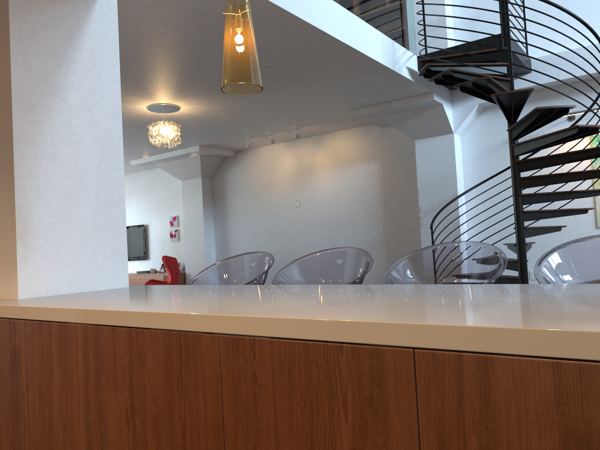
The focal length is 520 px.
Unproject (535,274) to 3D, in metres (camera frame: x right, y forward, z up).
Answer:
(0.91, 2.00, -0.19)

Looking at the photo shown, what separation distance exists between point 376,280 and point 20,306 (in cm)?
696

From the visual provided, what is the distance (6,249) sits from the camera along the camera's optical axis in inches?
97.0

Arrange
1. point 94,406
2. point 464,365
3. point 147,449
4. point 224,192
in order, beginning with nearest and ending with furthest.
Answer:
point 464,365 → point 147,449 → point 94,406 → point 224,192

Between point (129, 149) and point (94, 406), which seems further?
point (129, 149)

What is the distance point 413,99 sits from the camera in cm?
711

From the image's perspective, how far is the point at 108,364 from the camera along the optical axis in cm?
170

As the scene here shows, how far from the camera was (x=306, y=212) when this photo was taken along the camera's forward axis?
9.38m

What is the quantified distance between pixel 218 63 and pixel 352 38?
4.61 ft

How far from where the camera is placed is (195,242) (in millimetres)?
10625

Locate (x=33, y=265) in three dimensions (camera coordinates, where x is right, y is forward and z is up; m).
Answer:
(-1.26, 2.46, -0.19)

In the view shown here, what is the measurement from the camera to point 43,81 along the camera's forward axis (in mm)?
2565

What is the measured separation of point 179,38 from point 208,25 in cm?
40

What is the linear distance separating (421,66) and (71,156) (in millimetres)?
4793

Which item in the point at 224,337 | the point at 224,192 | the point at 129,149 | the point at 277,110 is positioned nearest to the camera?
the point at 224,337

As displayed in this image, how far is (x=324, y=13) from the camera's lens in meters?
4.79

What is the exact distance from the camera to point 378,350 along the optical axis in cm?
113

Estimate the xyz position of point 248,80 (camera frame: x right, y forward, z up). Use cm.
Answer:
(-18, 178, 49)

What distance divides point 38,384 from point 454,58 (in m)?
5.59

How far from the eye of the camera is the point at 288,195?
379 inches

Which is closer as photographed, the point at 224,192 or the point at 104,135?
the point at 104,135

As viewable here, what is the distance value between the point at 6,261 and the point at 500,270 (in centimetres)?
223
